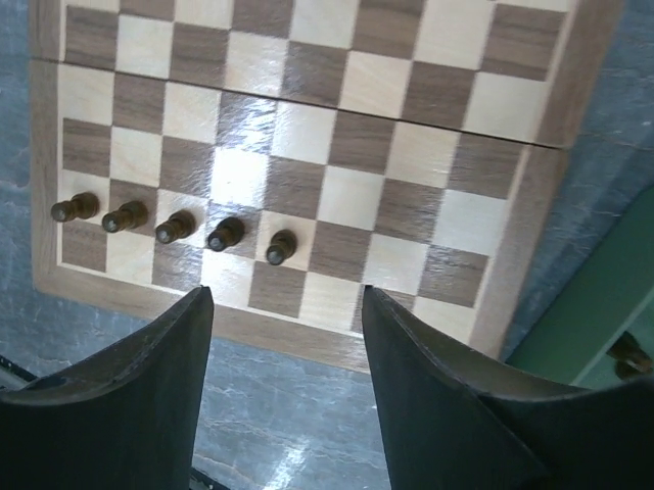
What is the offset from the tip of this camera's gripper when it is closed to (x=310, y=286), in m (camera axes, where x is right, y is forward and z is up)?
(0.004, 0.100, -0.005)

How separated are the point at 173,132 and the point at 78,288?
0.395ft

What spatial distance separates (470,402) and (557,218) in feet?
0.71

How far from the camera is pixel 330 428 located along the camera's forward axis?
0.988ft

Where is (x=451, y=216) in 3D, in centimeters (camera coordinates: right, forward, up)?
(6.3, 23.1, 1.4)

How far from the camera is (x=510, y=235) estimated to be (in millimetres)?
230

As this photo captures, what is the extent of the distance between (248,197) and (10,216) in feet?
0.60

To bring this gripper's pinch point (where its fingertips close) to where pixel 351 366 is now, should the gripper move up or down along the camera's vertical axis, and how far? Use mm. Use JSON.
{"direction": "down", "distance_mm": 54}

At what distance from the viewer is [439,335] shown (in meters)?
0.10

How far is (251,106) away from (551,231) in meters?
0.18

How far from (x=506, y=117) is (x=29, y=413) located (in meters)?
0.22

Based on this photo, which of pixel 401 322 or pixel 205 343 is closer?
pixel 401 322

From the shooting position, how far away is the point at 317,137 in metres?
0.23

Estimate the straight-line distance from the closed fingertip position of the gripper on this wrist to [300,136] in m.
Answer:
0.11

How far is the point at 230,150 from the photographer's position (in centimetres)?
23.3

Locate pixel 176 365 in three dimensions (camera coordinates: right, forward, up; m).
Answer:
(-0.036, 0.101, -0.029)

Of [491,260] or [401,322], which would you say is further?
[491,260]

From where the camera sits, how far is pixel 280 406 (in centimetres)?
30.2

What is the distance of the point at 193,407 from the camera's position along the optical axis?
0.388ft

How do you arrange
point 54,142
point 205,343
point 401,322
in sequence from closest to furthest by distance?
point 401,322 < point 205,343 < point 54,142

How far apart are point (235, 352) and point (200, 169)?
128 mm

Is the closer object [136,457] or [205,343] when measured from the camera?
[136,457]

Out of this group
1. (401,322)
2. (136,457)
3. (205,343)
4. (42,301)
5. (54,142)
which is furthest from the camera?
(42,301)

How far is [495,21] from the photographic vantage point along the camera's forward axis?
0.675 feet

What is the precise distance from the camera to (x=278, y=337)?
26.0cm

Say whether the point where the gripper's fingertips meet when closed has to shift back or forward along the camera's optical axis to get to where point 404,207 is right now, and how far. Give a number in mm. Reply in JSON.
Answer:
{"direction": "forward", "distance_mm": 83}

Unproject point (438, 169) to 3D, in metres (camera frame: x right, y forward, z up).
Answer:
(0.055, 0.225, 0.038)
